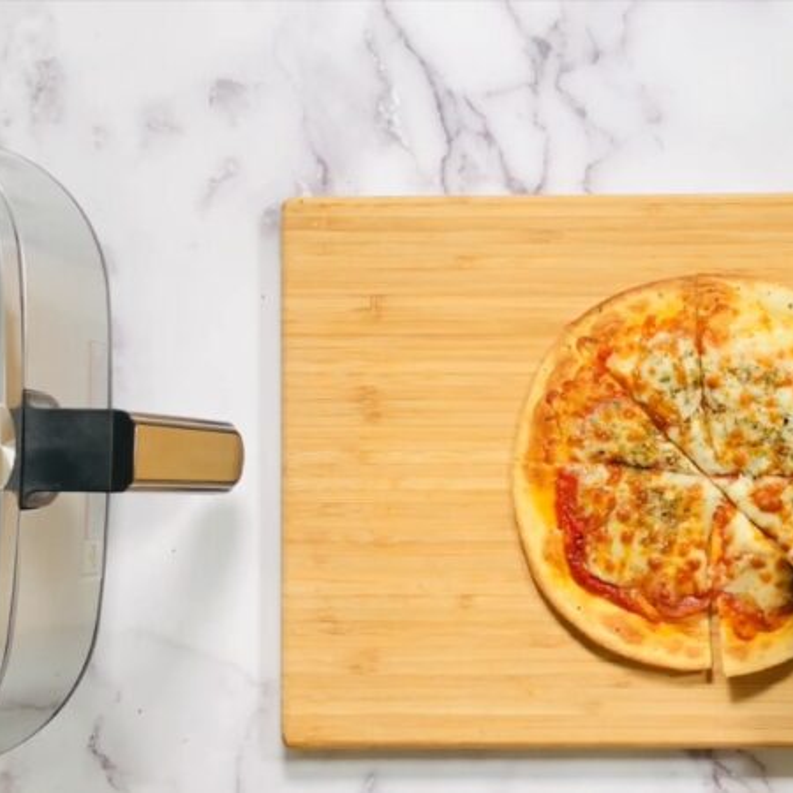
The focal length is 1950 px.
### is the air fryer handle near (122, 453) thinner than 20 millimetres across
nope

